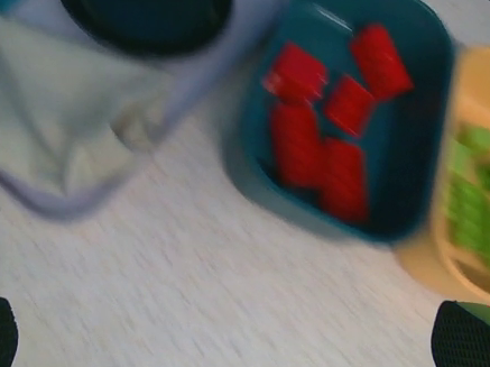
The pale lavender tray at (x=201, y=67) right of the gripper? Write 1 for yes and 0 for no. 0
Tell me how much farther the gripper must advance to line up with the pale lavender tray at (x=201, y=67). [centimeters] Approx. 29.3 centimetres
